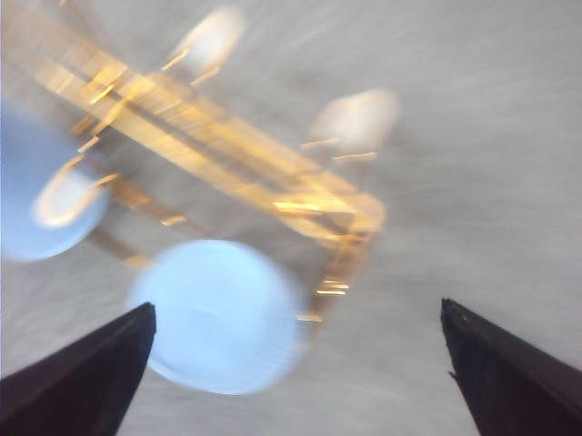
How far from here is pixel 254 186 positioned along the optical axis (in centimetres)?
32.1

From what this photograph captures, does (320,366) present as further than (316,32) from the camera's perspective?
No

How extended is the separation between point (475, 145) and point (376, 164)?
0.08m

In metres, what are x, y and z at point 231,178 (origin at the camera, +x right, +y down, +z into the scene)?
(-0.053, -0.030, 0.323)

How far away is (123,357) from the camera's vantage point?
0.331 ft

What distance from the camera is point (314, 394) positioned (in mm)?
286

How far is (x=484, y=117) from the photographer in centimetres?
33.3

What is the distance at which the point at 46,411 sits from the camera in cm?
7.5

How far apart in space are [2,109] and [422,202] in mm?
271

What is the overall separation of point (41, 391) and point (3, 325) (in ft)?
0.93

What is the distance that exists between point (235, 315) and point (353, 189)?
182mm

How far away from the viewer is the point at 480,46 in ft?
1.14

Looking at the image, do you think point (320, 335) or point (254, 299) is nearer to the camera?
point (254, 299)

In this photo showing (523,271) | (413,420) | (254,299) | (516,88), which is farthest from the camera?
(516,88)

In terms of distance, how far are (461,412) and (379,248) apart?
124 mm

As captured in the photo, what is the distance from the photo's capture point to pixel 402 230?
1.023ft

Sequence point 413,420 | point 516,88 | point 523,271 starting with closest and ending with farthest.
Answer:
1. point 413,420
2. point 523,271
3. point 516,88

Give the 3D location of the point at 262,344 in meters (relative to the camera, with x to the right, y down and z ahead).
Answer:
(-0.014, 0.050, 0.160)

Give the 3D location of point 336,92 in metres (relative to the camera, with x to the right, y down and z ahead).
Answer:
(0.031, -0.103, 0.340)

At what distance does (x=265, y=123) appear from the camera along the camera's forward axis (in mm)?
334

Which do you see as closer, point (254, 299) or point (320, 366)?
point (254, 299)

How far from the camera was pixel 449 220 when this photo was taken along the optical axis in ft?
1.03

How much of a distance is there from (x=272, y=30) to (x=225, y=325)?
0.913 ft
